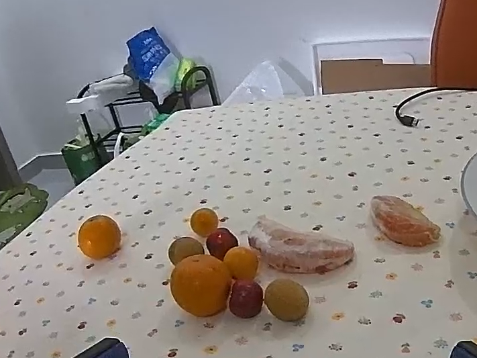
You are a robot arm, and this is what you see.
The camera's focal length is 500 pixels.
(1) Do you know how wide the brown-green fruit located at (x=284, y=296) is? Roughly is fine. Answer in a sentence.
Solution: It's about 3 centimeters across.
(2) At what distance from the camera does the orange located at (x=198, y=278) appear? Roughly is fine. Tell me briefly.
Solution: 32 centimeters or so.
